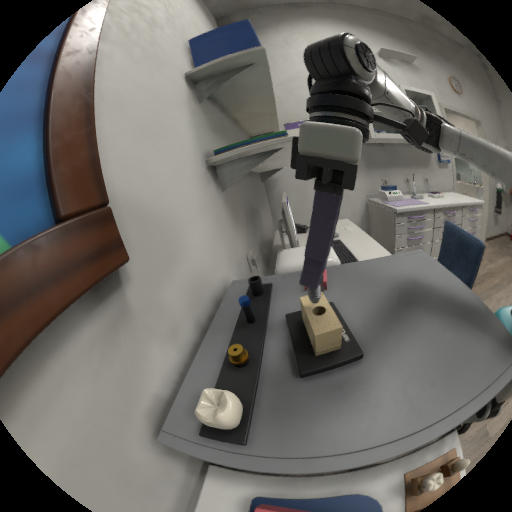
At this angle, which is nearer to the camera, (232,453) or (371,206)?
(232,453)

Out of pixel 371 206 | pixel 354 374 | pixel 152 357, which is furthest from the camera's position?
pixel 371 206

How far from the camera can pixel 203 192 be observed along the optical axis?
48.4 centimetres

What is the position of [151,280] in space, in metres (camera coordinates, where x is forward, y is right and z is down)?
(0.260, -0.168, 0.039)

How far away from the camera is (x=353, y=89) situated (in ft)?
0.309

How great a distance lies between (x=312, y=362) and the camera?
224 mm

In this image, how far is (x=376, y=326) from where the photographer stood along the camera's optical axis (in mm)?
256

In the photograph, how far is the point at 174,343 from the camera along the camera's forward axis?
0.277 metres

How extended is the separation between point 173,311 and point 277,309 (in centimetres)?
21.4

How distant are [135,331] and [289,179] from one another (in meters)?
1.864

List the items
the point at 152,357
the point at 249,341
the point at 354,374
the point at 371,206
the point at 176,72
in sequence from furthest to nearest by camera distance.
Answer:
the point at 371,206
the point at 176,72
the point at 249,341
the point at 152,357
the point at 354,374

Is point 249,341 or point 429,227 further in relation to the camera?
point 429,227

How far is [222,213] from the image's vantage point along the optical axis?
60.4 cm

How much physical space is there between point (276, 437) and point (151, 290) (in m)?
0.277

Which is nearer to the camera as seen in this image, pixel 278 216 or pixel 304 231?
pixel 304 231

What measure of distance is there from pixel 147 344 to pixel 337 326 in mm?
274

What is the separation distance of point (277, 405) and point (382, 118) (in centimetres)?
35.6

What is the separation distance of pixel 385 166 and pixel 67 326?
237.3cm

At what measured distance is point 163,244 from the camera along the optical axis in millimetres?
302

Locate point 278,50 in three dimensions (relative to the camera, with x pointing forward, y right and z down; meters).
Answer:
(1.088, 0.251, -2.290)

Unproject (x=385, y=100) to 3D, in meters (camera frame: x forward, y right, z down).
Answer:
(0.125, 0.159, -0.191)

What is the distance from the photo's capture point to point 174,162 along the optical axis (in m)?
0.353

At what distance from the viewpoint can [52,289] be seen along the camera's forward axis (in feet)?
0.279
